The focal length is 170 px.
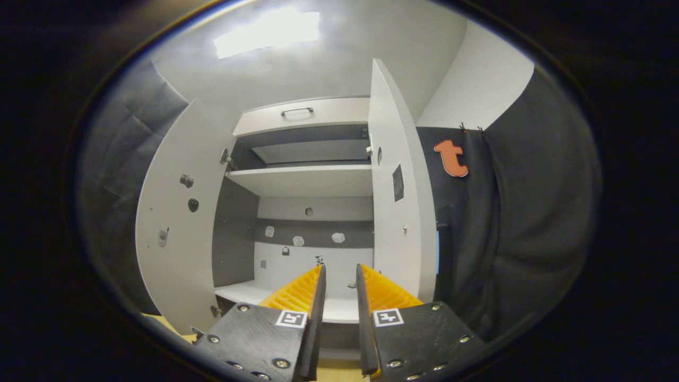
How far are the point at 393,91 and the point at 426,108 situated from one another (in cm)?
248.4

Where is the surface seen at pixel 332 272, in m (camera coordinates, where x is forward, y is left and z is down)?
(0.570, 0.030, 0.328)

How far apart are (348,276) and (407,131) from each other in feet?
1.922

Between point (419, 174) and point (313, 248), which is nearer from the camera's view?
point (419, 174)

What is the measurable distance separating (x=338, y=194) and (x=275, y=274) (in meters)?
0.447

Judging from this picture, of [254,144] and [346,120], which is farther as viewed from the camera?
[254,144]

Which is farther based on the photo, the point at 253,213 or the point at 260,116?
the point at 253,213

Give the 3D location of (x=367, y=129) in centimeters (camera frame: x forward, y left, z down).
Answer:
(47.8, -8.2, -22.7)

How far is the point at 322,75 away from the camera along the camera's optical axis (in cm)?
140.3

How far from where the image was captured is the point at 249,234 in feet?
1.944

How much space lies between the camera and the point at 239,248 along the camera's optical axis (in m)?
0.520

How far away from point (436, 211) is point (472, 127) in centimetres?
100.9

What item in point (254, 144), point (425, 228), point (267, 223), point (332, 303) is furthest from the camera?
point (267, 223)

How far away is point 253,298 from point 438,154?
1.147 m

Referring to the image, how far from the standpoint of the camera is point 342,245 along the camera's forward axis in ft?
1.972

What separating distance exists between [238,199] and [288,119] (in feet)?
1.200

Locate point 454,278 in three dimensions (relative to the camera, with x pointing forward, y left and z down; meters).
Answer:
(0.594, -0.556, 0.459)

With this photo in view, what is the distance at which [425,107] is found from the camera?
2006mm

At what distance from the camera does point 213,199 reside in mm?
397

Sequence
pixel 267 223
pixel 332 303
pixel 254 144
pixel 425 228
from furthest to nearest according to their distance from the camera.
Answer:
pixel 267 223 → pixel 254 144 → pixel 332 303 → pixel 425 228

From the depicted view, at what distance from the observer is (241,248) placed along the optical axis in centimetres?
53.1

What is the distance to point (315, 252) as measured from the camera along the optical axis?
59.9 cm

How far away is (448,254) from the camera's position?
2.098ft
